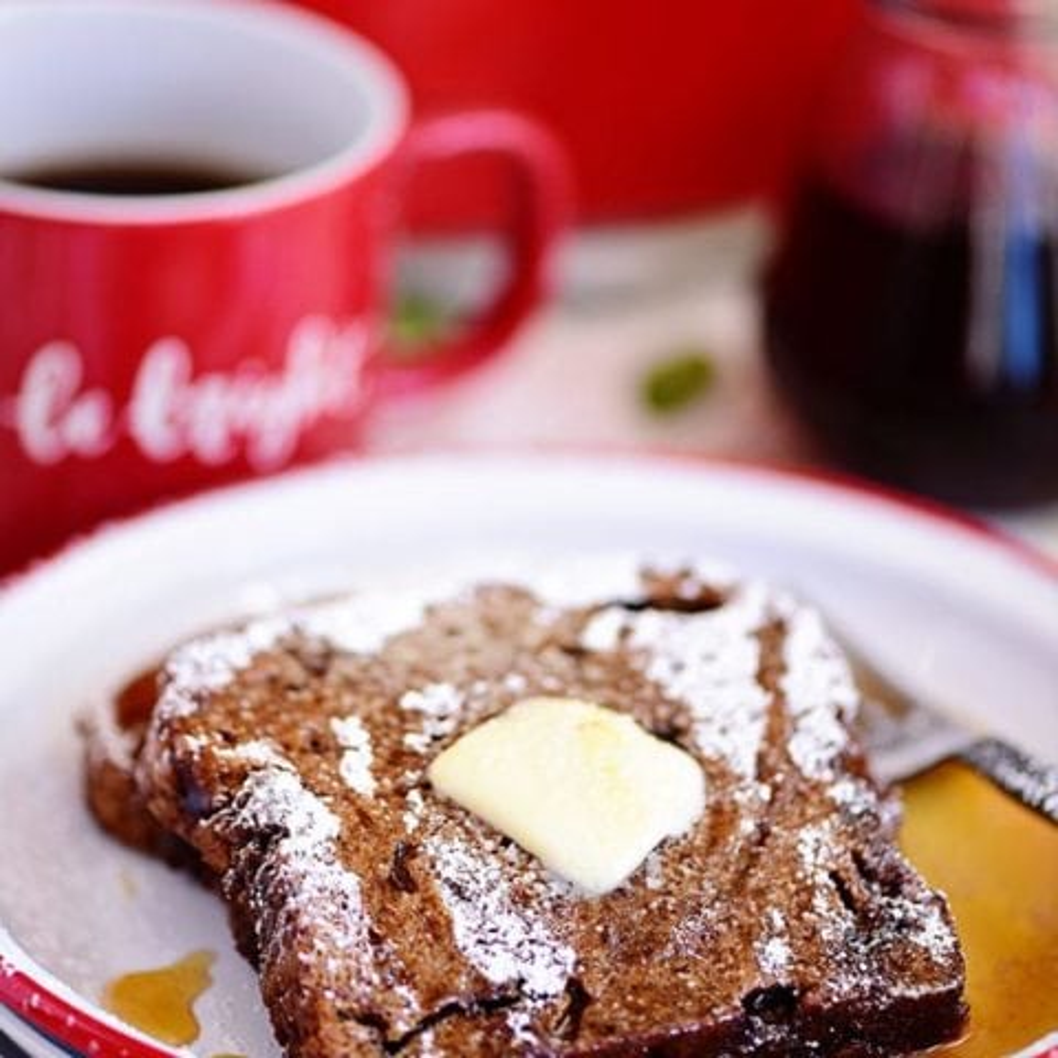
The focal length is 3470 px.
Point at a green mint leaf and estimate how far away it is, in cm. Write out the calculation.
Pixel: (677, 382)
Edges: (644, 402), (713, 362)
Span in pixels = sqrt((713 - 644)**2 + (402 - 362)**2) = 80 px
True span ~ 1.5 cm
Depth = focal length * true span / span in pixels = 3470 * 1.5 / 80 = 65.1 cm
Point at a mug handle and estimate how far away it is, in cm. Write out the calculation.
Pixel: (519, 236)
Edges: (455, 378), (519, 115)
Span in pixels = sqrt((519 - 455)**2 + (378 - 115)**2) = 271 px
True span ~ 5.0 cm
Depth = focal length * true span / span in pixels = 3470 * 5.0 / 271 = 64.0 cm
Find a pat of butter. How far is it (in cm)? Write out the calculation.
Pixel: (574, 787)
Edges: (439, 757), (697, 816)
Span in pixels = sqrt((697 - 439)**2 + (816 - 757)**2) = 265 px
True span ~ 3.8 cm
Depth = focal length * true span / span in pixels = 3470 * 3.8 / 265 = 49.8 cm
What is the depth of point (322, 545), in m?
0.586
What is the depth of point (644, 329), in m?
0.701
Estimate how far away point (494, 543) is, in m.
0.593
